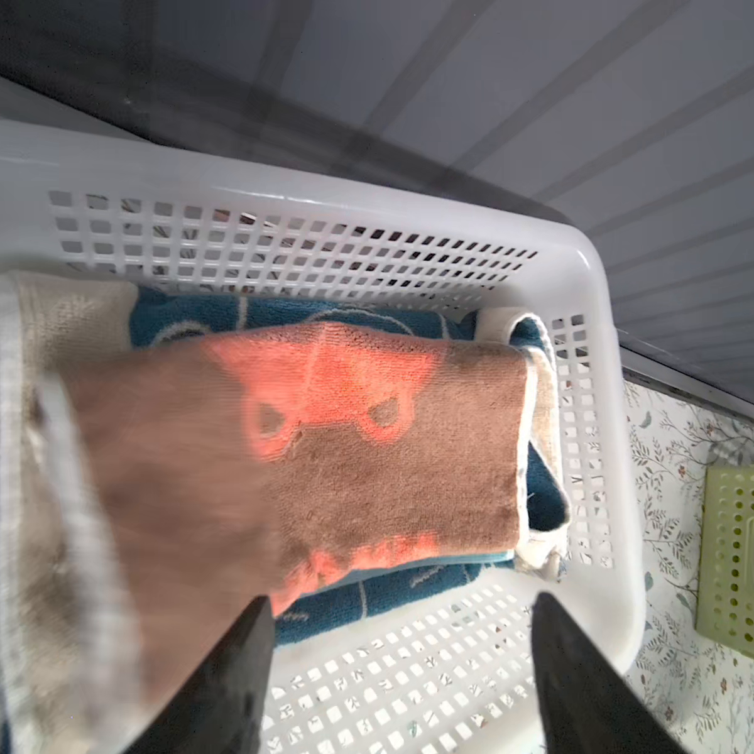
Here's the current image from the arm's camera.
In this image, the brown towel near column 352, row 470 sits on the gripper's left.
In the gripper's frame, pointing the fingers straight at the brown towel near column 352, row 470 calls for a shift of 3 cm left and 6 cm down.
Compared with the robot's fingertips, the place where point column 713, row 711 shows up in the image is lower.
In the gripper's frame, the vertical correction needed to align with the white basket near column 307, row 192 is 7 cm up.
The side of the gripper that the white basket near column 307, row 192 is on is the left.
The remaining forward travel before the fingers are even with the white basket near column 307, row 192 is 13 cm.
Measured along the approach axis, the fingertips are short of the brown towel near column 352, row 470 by 13 cm.
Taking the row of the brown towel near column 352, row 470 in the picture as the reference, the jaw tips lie below it.
